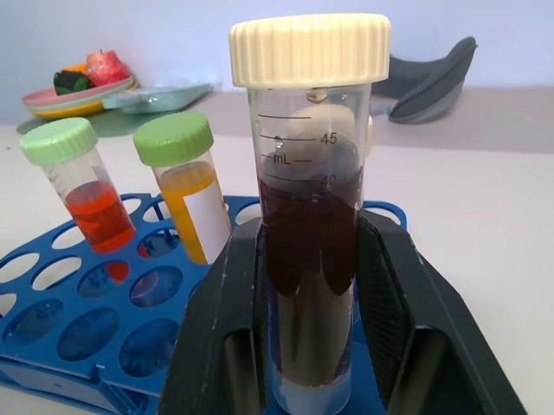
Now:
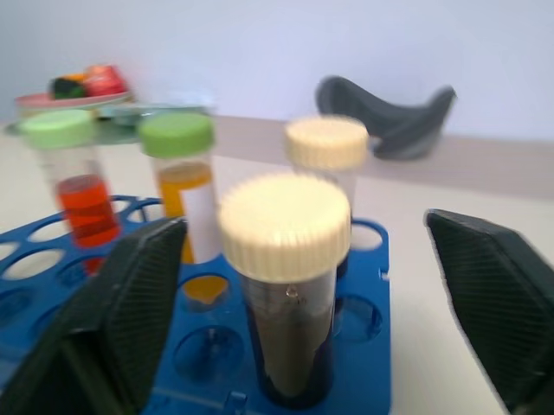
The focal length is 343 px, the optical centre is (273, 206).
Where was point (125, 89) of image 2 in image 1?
[128, 74]
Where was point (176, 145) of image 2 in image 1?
[174, 150]
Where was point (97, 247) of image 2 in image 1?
[114, 253]
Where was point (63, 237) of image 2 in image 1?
[82, 243]
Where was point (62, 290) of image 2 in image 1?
[85, 300]
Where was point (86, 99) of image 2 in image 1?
[91, 91]
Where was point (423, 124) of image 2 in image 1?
[440, 82]
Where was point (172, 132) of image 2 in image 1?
[169, 137]
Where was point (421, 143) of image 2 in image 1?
[439, 101]
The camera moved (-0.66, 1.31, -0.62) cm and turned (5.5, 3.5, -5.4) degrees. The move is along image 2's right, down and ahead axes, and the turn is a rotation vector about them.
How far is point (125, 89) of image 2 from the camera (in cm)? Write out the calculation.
Same point in image 1: (128, 74)
Lens distortion: small
Corrected for the turn = (128, 74) rotated by (-5.5, -3.5, 5.4) degrees = (120, 94)
Disparity in x = 120 − 125 = -5 px, too small to triangulate
Depth ≈ 70.1 cm
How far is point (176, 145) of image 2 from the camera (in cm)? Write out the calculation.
Same point in image 1: (174, 150)
Lens distortion: small
Corrected for the turn = (174, 150) rotated by (-5.5, -3.5, 5.4) degrees = (157, 173)
Disparity in y = 173 − 145 = 28 px
Pixels from centre = 173 − 206 = -33 px
Depth = (focal length × move down − pixels from centre × move ahead) ÷ disparity = (343 × 1.31 − (-33) × (-0.62)) ÷ 28 = (449.33 − 20.46) ÷ 28 = 428.87 ÷ 28 = 15.3 cm
